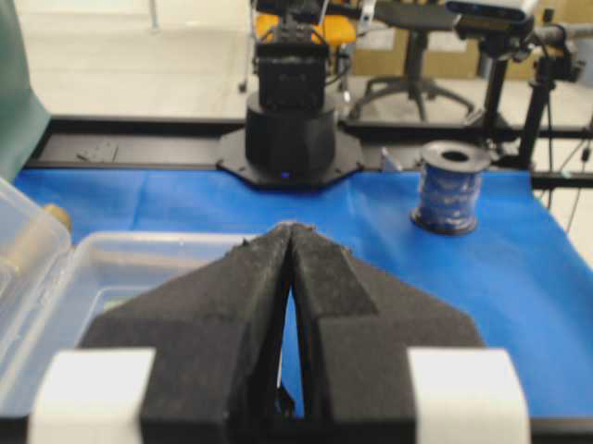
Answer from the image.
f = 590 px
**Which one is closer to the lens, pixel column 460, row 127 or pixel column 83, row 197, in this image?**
Pretty sure it's pixel column 83, row 197.

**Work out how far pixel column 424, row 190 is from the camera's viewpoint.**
Looks like 69.8 centimeters.

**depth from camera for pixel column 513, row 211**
About 74.2 centimeters.

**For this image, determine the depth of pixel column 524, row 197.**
77.1 centimeters from the camera.

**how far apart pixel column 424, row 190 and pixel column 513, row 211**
roughly 13.3 centimeters

